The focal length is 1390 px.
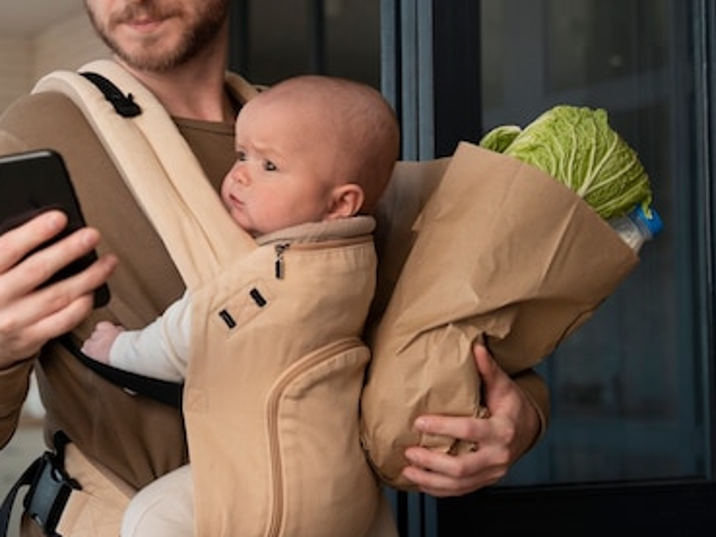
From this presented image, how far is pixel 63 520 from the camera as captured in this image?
1.23 metres

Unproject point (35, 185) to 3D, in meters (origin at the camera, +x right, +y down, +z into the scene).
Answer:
(-0.24, -0.06, 1.02)

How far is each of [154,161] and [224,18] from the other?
0.68 feet

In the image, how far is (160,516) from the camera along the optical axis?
3.72 ft

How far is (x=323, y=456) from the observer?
112 cm

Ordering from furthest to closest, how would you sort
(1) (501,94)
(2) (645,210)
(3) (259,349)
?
(1) (501,94), (2) (645,210), (3) (259,349)

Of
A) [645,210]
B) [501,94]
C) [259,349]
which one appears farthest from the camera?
[501,94]

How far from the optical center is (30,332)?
1.04 metres

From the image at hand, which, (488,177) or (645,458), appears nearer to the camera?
(488,177)

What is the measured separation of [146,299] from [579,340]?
87 centimetres

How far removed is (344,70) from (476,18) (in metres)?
3.61

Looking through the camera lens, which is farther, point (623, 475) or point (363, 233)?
point (623, 475)

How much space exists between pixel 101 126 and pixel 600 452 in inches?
39.4

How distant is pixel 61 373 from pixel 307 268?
28 centimetres

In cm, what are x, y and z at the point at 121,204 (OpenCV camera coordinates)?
(-21, -6, 124)

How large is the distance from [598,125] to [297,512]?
44 cm

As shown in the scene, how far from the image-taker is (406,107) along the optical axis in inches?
67.4

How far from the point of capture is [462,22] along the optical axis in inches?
67.7

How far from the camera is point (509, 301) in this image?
1.17m

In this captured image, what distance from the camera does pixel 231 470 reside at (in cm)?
111

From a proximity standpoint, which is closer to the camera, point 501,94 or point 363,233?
point 363,233

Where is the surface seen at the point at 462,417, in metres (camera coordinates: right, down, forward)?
(0.09, 0.13, 1.18)

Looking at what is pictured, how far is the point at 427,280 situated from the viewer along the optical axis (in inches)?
46.4
